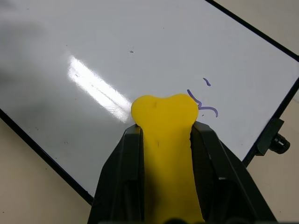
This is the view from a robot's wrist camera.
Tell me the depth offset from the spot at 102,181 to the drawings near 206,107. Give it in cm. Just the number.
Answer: 6.2
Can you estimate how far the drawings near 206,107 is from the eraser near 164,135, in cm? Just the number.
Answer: 4.7
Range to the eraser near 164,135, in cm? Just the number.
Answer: 9.6
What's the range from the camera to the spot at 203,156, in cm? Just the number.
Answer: 7.4
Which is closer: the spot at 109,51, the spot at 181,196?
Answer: spot at 181,196
